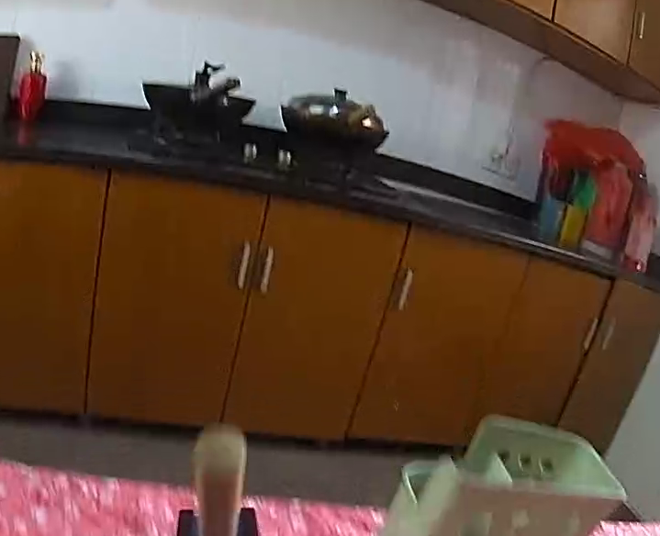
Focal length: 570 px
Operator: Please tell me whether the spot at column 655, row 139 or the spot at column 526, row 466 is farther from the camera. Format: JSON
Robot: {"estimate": "spot at column 655, row 139"}
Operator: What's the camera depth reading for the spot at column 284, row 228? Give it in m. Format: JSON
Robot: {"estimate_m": 1.39}
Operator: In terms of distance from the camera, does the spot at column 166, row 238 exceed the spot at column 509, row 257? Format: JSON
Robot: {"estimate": false}
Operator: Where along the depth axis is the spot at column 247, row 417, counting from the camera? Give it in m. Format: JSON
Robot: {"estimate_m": 1.53}
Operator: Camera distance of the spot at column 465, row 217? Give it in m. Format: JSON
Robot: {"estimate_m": 1.69}
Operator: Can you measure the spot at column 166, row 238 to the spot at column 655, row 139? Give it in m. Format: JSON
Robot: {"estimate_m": 1.98}
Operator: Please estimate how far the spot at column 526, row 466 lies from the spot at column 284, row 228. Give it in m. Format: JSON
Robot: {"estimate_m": 1.10}
